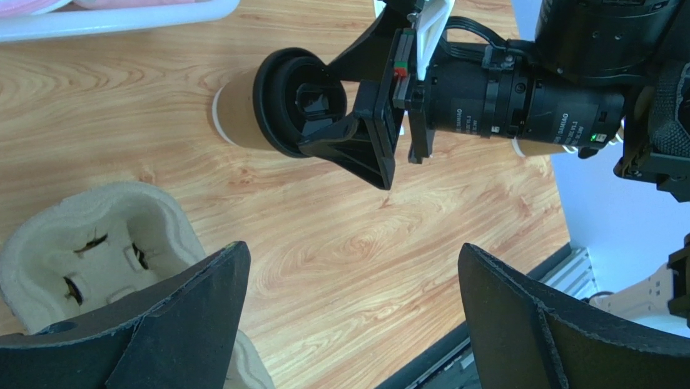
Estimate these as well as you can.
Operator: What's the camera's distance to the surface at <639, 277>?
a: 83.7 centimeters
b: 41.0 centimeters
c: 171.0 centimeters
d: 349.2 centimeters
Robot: a
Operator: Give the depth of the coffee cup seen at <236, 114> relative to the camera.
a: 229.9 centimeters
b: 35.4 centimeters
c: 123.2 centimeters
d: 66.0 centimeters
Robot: b
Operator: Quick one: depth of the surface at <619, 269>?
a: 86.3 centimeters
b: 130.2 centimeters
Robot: a
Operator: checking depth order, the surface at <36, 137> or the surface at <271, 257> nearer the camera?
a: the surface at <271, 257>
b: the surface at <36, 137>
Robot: b
